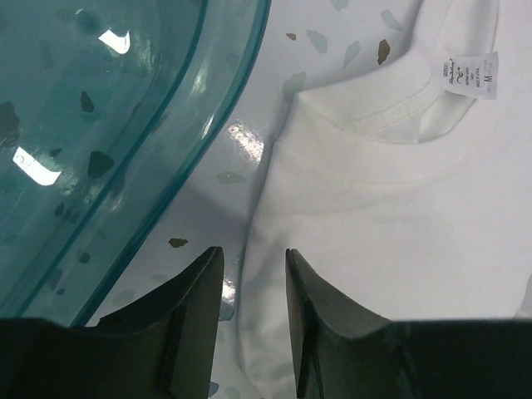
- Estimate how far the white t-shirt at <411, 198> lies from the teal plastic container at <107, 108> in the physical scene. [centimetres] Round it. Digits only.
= 17
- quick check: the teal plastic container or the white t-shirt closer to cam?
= teal plastic container
